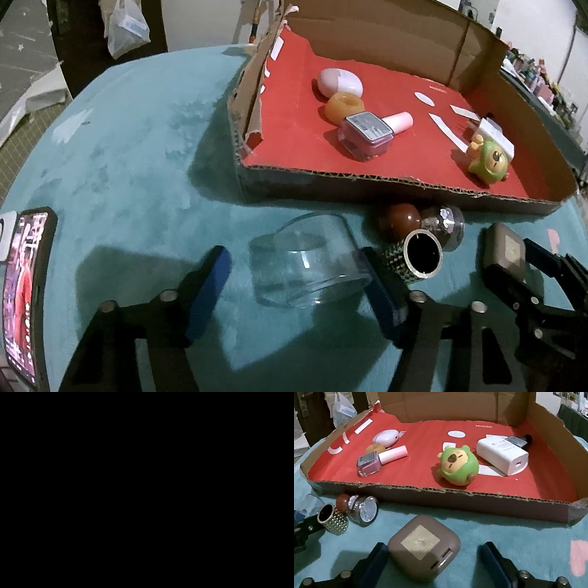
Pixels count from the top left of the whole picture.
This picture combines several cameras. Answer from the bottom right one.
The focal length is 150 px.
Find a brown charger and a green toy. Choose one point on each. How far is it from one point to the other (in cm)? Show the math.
Brown charger: at (424, 547), depth ≈ 10.6 cm
Green toy: at (459, 467), depth ≈ 14.1 cm
Gap across the image ≈ 7.5 cm
Depth gap = 14.1 - 10.6 = 3.5 cm
Straight-line distance = sqrt(gap across the image^2 + depth gap^2) = sqrt(7.5^2 + 3.5^2) = 8.3 cm
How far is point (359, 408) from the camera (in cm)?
108.9
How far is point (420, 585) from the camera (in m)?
0.104
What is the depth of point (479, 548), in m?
0.118
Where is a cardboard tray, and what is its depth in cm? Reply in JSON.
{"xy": [482, 496], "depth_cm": 10.3}
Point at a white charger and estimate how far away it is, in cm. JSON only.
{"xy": [503, 452], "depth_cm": 15.8}
